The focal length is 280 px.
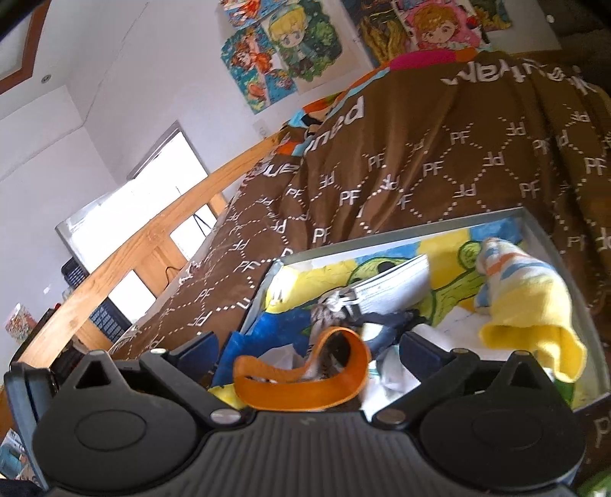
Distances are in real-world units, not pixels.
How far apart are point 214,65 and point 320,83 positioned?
0.534 m

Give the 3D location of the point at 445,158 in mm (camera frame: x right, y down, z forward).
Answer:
(211, -166, 380)

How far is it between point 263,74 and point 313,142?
61.3cm

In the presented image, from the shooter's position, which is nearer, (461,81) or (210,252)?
(461,81)

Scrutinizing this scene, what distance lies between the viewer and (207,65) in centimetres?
100.2

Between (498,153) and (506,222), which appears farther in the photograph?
(498,153)

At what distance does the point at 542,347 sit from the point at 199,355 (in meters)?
0.180

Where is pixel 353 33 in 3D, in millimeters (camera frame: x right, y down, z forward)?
(149, -788, 719)

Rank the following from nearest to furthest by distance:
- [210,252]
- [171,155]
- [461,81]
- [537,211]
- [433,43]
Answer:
[537,211], [461,81], [210,252], [433,43], [171,155]

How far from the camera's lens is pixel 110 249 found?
1557 millimetres

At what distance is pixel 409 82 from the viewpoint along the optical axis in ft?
1.458

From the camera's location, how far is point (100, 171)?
6.101 ft

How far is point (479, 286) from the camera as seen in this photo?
0.263m

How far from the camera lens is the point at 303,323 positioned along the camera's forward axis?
1.127 feet

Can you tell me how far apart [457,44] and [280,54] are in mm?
648

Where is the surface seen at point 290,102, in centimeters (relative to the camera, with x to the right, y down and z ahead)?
(-7.5, -65.1, 100.0)

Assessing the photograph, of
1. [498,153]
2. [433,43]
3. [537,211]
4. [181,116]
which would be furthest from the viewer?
[181,116]

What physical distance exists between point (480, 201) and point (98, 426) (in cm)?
41.8

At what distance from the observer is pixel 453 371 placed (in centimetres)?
7.3

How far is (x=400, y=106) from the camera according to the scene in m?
0.437

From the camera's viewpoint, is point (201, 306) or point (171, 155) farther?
point (171, 155)

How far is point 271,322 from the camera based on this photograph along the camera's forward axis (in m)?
0.362

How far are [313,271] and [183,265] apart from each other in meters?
0.360
